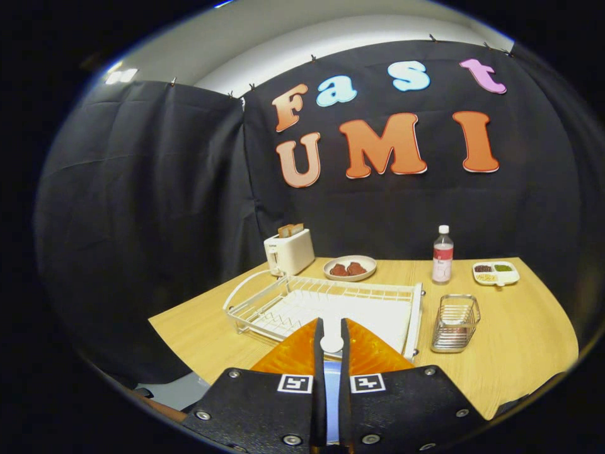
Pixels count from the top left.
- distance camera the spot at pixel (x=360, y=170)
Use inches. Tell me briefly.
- It's 32.9 in away.
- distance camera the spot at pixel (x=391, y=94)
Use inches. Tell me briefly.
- It's 26.0 in away.
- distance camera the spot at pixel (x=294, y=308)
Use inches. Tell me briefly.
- It's 19.5 in away.
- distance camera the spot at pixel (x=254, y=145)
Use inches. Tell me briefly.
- It's 44.0 in away.
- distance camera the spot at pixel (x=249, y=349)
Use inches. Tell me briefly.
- It's 13.9 in away.
